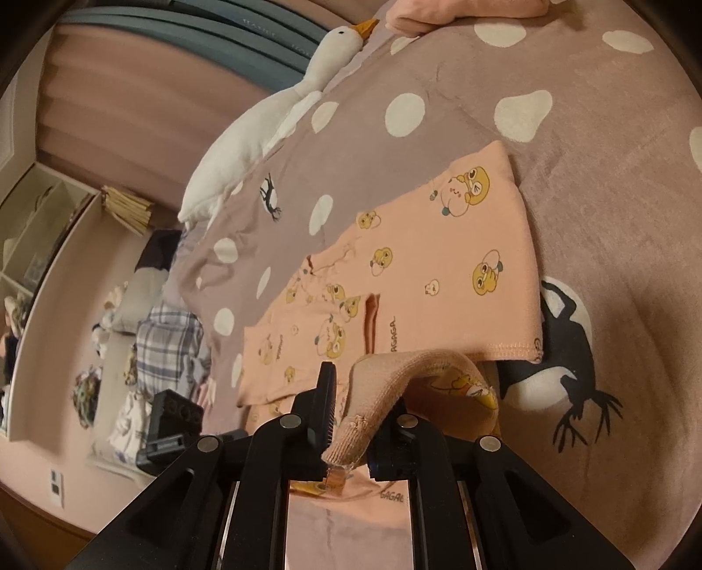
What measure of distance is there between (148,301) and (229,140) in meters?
0.981

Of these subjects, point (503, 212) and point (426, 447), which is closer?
point (426, 447)

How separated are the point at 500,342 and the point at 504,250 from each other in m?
0.050

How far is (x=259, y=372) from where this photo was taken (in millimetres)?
369

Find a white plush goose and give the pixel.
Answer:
[272,114]

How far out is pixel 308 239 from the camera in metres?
0.410

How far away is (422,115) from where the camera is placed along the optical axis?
10.27 inches

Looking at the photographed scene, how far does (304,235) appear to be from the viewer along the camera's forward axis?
425 millimetres

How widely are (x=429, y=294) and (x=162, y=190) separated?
5.708 feet

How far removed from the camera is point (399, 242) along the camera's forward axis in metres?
0.227

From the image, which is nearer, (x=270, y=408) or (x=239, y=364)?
(x=270, y=408)

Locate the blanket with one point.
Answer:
(614,176)

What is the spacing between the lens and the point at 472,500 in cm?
5.4

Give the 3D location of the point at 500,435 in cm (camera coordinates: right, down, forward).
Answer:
(7.6, 6.7, 10.9)

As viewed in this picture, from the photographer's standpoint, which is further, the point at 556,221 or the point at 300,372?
the point at 300,372

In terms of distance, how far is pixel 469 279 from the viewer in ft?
0.491

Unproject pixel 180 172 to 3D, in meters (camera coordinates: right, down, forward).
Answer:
(-0.947, -0.723, 1.178)

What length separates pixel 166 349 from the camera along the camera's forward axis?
87.4cm

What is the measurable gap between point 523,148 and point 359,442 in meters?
0.214
